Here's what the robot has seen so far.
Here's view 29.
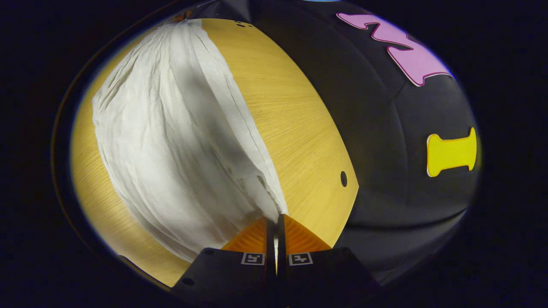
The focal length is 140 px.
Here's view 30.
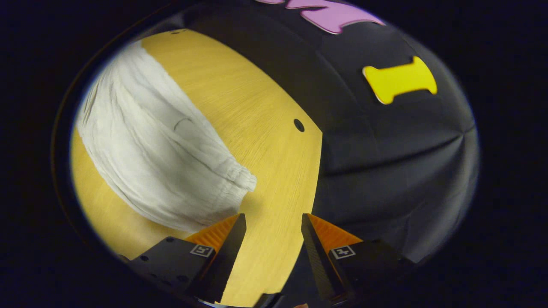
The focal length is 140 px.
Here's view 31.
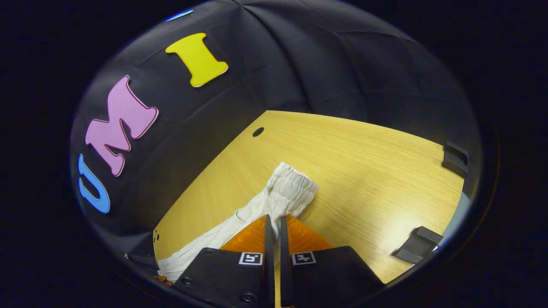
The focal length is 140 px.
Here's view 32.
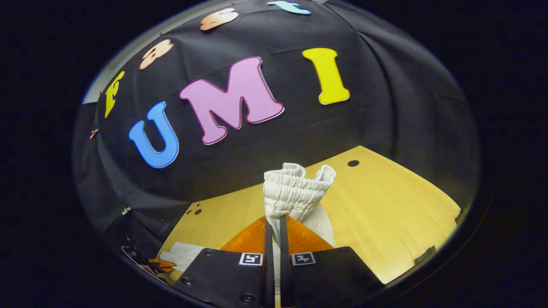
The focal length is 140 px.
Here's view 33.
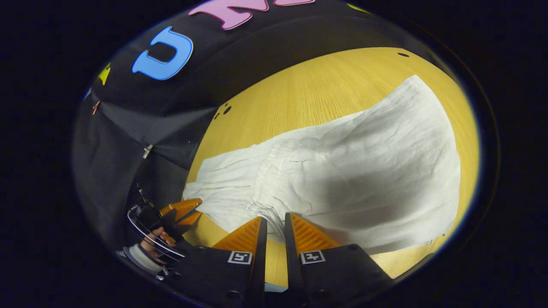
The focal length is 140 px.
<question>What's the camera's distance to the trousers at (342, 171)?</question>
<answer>0.161 m</answer>
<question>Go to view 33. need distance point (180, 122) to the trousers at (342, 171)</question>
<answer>0.822 m</answer>
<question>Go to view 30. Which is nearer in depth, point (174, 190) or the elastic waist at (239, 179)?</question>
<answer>point (174, 190)</answer>
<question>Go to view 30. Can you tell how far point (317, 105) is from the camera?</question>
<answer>0.524 m</answer>
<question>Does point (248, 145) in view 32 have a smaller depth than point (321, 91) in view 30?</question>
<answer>nope</answer>
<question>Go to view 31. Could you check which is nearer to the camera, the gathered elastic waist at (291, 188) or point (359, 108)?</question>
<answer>the gathered elastic waist at (291, 188)</answer>
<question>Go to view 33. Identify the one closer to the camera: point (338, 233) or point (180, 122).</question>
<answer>point (338, 233)</answer>
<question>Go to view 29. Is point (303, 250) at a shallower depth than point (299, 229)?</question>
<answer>yep</answer>
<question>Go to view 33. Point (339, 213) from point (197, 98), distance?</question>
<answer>0.748 m</answer>
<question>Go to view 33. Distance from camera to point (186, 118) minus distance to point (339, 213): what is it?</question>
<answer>0.495 m</answer>
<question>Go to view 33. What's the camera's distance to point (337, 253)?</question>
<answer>0.067 m</answer>
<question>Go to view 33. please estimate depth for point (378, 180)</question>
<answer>0.127 m</answer>
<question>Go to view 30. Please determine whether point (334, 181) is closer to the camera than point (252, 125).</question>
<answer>nope</answer>
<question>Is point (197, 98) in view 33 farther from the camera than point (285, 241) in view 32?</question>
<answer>yep</answer>
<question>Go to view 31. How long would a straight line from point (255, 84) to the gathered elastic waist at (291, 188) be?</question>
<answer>0.619 m</answer>
